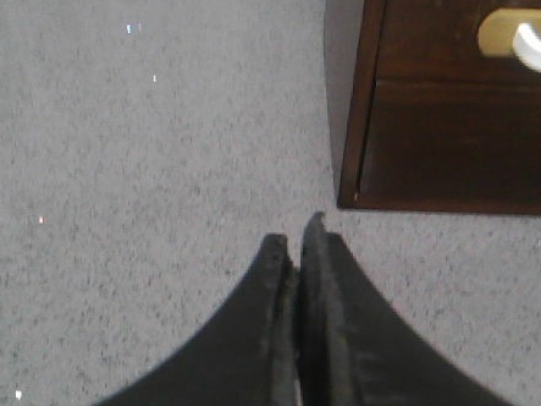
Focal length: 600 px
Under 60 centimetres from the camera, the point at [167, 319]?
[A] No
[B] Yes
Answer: [B]
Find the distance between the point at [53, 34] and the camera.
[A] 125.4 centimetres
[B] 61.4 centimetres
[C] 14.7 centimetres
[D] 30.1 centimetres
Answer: [B]
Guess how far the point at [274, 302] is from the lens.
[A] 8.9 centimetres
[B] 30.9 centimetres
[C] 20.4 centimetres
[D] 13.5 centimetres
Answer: [A]
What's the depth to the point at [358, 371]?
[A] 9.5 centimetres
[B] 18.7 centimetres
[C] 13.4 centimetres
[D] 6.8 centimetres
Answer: [D]
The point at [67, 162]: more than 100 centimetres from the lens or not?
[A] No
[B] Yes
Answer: [A]
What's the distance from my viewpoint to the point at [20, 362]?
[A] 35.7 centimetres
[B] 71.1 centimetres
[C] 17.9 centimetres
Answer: [A]
